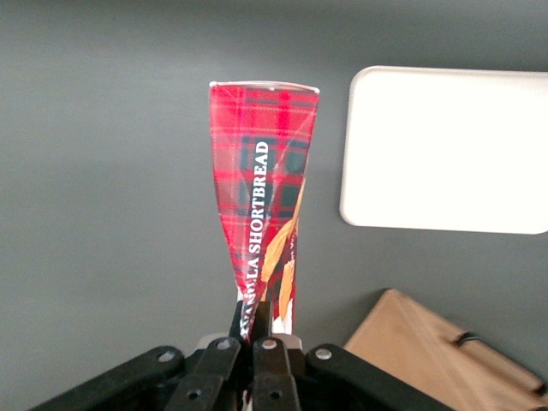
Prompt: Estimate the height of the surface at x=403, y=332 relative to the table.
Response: It's 11.2 centimeters up.

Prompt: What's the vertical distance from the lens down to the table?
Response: The camera is at 57.4 centimeters.

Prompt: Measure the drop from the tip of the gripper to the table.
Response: The drop is 42.9 centimeters.

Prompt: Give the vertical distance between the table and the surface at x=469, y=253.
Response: It's 0.0 centimeters up.

